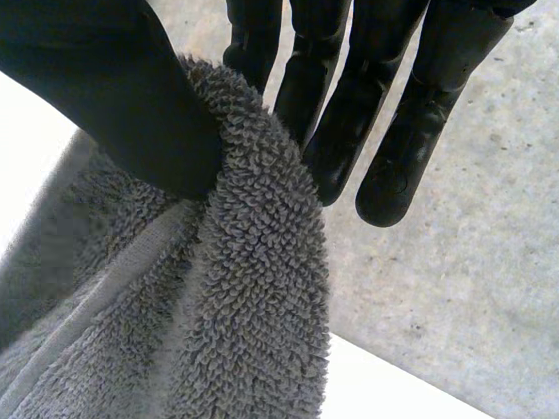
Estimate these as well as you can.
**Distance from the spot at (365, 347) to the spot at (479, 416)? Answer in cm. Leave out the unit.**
19.1

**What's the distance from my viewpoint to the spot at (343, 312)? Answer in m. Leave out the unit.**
0.704

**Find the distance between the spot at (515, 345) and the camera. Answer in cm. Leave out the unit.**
60.2

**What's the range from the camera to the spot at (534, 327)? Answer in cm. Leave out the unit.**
59.4

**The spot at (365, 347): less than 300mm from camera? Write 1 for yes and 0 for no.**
0

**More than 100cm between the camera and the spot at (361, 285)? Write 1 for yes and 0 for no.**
0

